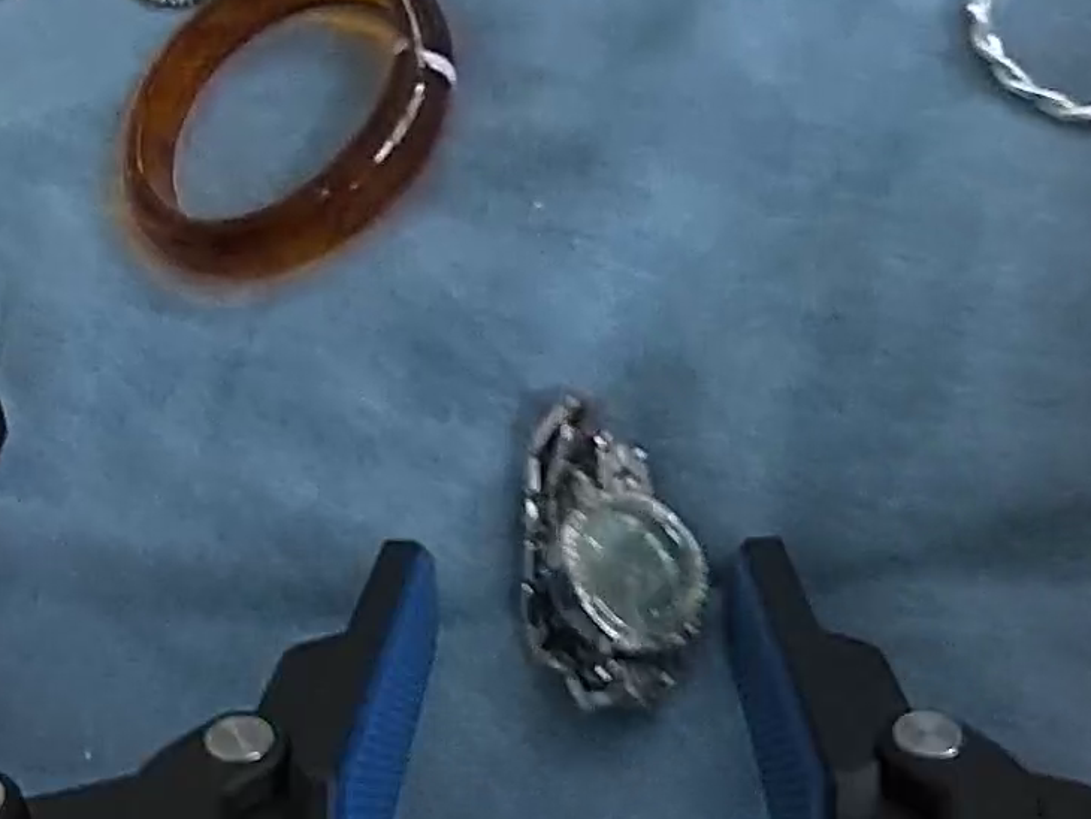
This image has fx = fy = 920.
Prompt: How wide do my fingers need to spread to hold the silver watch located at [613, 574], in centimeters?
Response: Approximately 2.4 cm.

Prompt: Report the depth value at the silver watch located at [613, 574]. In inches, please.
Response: Approximately 4.6 in.

